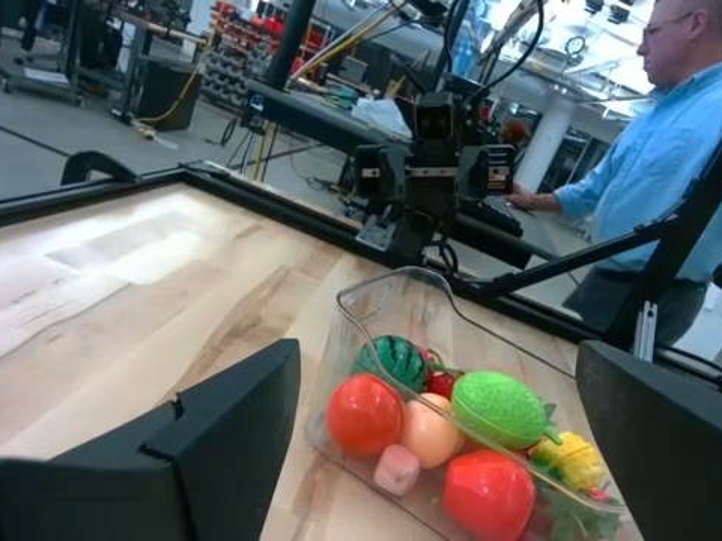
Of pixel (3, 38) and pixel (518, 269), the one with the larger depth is pixel (3, 38).
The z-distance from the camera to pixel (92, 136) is 9.9 feet.
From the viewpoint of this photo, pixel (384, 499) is 0.9 feet away.
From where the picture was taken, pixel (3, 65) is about 11.3 feet away.
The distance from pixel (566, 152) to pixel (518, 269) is 11.4 feet.
